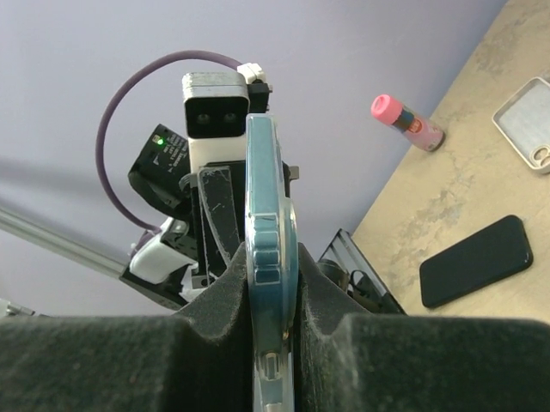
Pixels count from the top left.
Camera distance of pixel x=226, y=195?
=> 24.7 cm.
Looking at this photo, what's the depth of pixel x=387, y=311?
=> 54.0 cm.
Let me know the depth of pixel x=495, y=136.
=> 51.4 cm.
How far from the camera would you say pixel x=20, y=107 is?
=> 67.6 cm.
What depth would a depth sensor at the camera report for pixel x=143, y=89?
=> 67.3 cm.
How far back from the lens is pixel x=442, y=81?
=> 71.5 cm.
50 cm — is pixel x=323, y=180 closer than that to the camera? Reply YES or NO.
=> NO.
Distance between pixel x=495, y=136 and pixel x=143, y=89 please
=> 57.6 cm.
